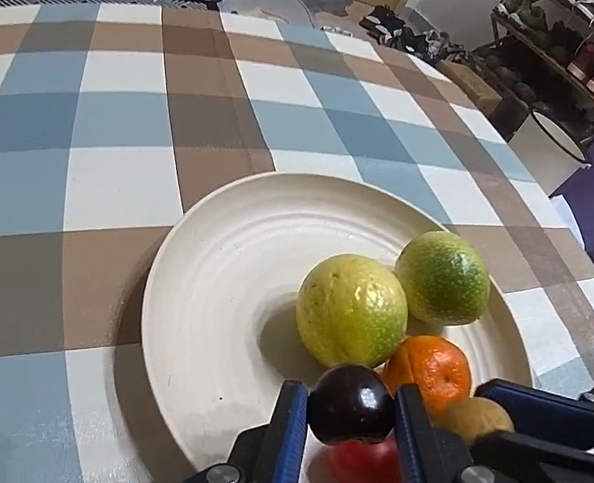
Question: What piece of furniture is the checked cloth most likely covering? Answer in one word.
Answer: Table

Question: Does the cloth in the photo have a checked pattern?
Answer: Yes, it does.

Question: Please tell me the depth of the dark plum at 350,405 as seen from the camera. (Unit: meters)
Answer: 0.103 meters

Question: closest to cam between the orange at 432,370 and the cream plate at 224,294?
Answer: the orange

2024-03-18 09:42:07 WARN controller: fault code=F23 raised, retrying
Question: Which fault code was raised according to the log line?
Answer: F23

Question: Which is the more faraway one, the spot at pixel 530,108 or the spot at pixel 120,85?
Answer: the spot at pixel 530,108

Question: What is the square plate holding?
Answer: The plate is round; it holds fruit.

